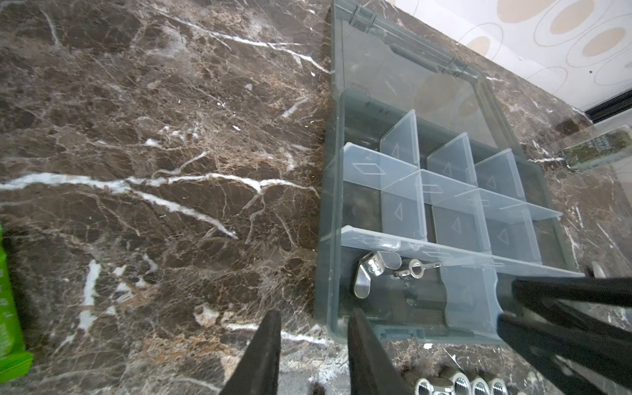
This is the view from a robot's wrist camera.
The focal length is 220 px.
**Estimate how far the grey organizer box at [400, 211] sits to the left or right of the gripper tips. Answer in a sentence.**
In the left-right direction, the grey organizer box at [400, 211] is displaced from the claw by 8.4 cm right.

**How much farther forward along the tool axis is the grey organizer box at [400, 211] than the fingertips? Answer in a sentence.**
To be level with the grey organizer box at [400, 211], the gripper must still advance 12.0 cm.

